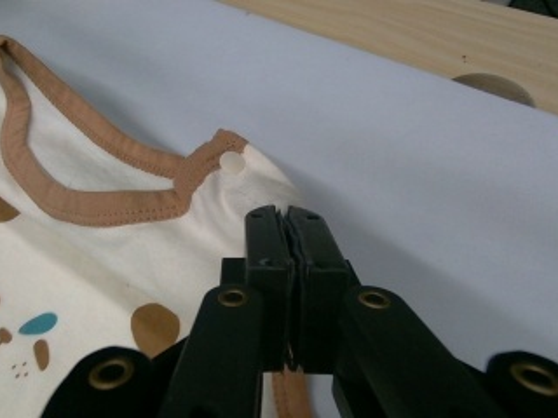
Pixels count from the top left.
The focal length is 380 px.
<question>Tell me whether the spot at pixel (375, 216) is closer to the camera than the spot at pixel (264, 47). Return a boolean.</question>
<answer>true</answer>
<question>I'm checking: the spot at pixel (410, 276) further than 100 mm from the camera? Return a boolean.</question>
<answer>true</answer>
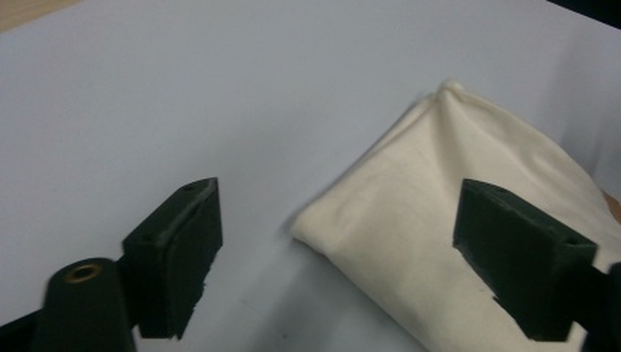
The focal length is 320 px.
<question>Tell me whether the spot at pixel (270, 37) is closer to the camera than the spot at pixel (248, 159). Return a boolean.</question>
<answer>false</answer>
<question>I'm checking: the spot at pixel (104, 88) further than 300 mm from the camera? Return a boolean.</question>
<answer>false</answer>
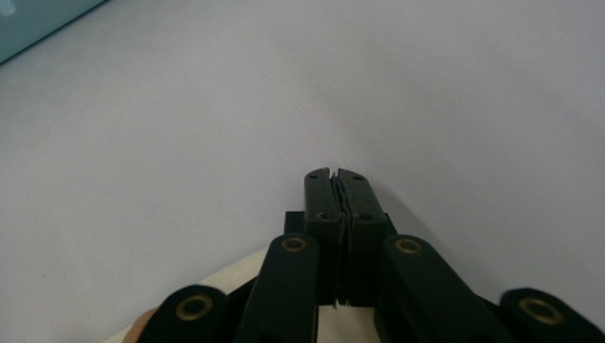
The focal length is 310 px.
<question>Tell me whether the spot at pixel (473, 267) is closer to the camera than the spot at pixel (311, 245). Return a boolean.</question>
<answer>false</answer>
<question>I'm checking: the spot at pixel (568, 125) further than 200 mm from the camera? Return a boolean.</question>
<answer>false</answer>
